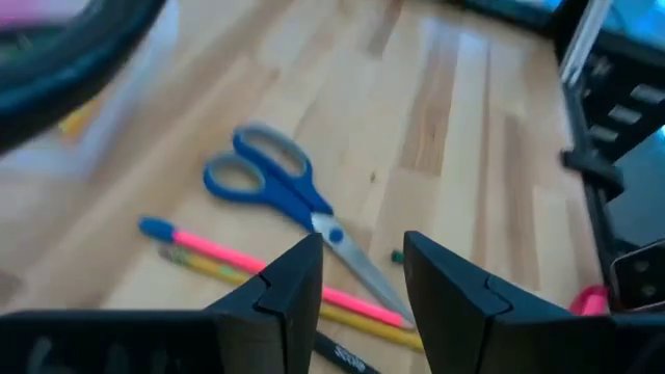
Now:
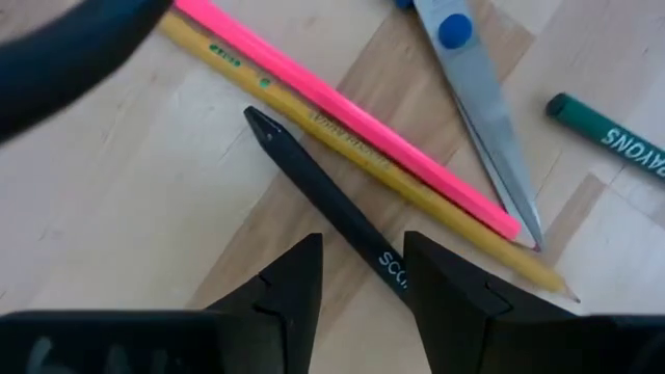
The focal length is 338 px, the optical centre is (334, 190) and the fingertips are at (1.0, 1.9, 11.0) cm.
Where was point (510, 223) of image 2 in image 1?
[394, 317]
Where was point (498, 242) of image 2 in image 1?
[391, 329]
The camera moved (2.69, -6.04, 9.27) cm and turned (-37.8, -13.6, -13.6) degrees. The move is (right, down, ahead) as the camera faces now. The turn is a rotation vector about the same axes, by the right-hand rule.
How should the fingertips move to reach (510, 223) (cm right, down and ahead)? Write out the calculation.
In image 1: (394, 317)
Lens distortion: small
With the camera's turn undone = (394, 317) rotated by (37.8, 13.6, 13.6) degrees = (475, 109)
Shift in y = 109 − 223 = -114 px
Pixels from centre = 109 − 190 = -81 px
Depth = (focal length × move down − pixels from centre × move ahead) / shift = (338 × (-6.04) − (-81) × 9.27) / (-114) = (-2041.52 − (-750.87)) / (-114) = -1290.65 / (-114) = 11.3 cm
Right of the camera = (x − centre x) × depth / focal length = (510 − 334) × 11.3 / 338 = 5.9 cm
Down from the camera = (y − centre y) × depth / focal length = (223 − 190) × 11.3 / 338 = 1.1 cm
Offset = (right, down, depth) − fingertips = (5.9, 1.1, 11.3) − (1.0, 1.9, 11.0) = (4.9, -0.8, 0.3) cm
Between the fingers? maybe
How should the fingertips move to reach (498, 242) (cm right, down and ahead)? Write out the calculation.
In image 1: (391, 329)
Lens distortion: small
With the camera's turn undone = (391, 329) rotated by (37.8, 13.6, 13.6) degrees = (467, 119)
Shift in y = 119 − 242 = -123 px
Pixels from centre = 119 − 190 = -71 px
Depth = (focal length × move down − pixels from centre × move ahead) / shift = (338 × (-6.04) − (-71) × 9.27) / (-123) = (-2041.52 − (-658.17)) / (-123) = -1383.35 / (-123) = 11.2 cm
Right of the camera = (x − centre x) × depth / focal length = (498 − 334) × 11.2 / 338 = 5.4 cm
Down from the camera = (y − centre y) × depth / focal length = (242 − 190) × 11.2 / 338 = 1.7 cm
Offset = (right, down, depth) − fingertips = (5.4, 1.7, 11.2) − (1.0, 1.9, 11.0) = (4.4, -0.2, 0.2) cm
Between the fingers? maybe
